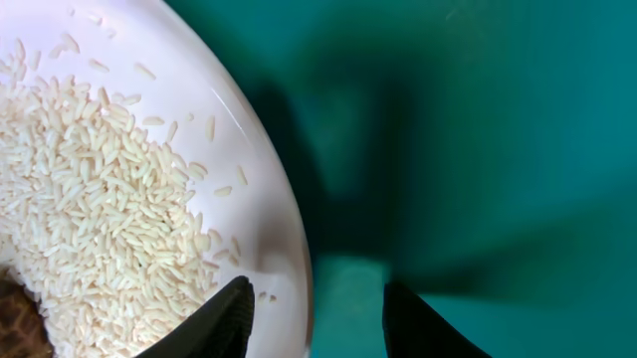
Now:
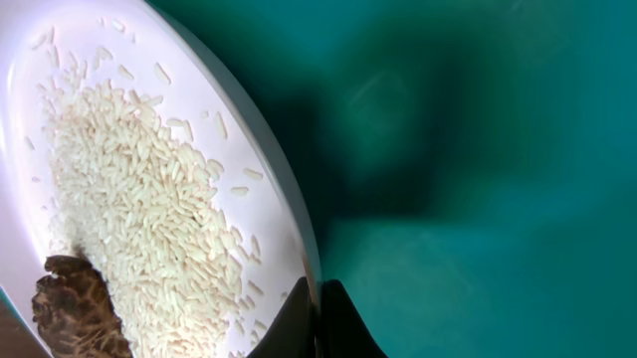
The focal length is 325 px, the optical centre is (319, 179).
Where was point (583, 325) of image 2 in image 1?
out of view
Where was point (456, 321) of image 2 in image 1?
out of view
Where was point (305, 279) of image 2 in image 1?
on the gripper
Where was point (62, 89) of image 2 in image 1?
out of view
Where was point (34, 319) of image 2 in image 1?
out of view
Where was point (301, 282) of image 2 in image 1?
on the gripper
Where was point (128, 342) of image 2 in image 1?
out of view
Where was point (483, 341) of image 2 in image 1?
out of view
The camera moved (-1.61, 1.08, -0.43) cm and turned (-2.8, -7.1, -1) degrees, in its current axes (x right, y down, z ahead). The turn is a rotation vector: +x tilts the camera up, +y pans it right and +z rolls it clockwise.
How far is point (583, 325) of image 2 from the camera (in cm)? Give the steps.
In image 1: out of view, so can't triangulate
Depth ≈ 10.1 cm
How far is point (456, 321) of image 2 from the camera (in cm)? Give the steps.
In image 1: out of view, so can't triangulate
Depth ≈ 11.4 cm
